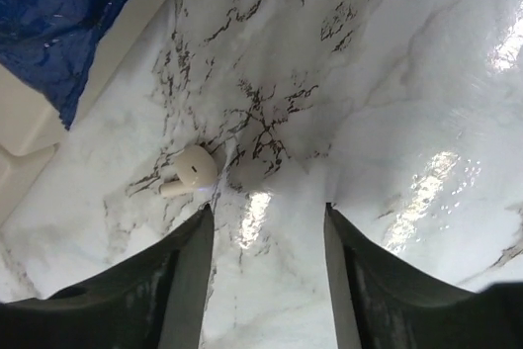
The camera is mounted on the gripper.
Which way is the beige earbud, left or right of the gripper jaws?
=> left
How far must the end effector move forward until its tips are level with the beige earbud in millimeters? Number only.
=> 17
